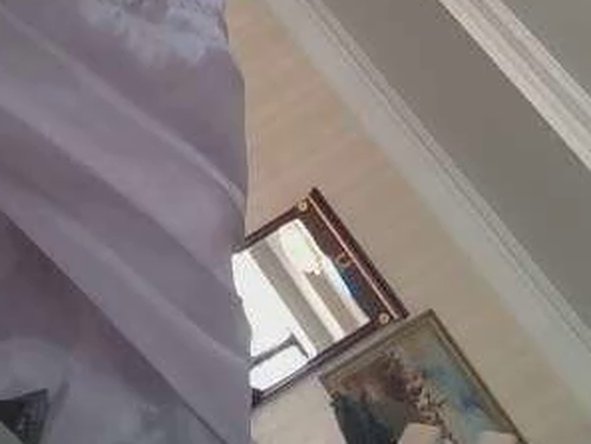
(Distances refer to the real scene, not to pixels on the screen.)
Going straight from point <460, 237> to point <359, 281> covers fifty-four centimetres.
Point <347, 94> has a depth from the camera of four hundred thirteen centimetres.
Point <496, 12> sits three hundred eight centimetres from the camera.
Point <478, 353> and point <391, 204> sit about eighty-one centimetres from each other.
Looking at point <359, 281> and point <554, 166>, what sits nearer the lens is point <554, 166>.
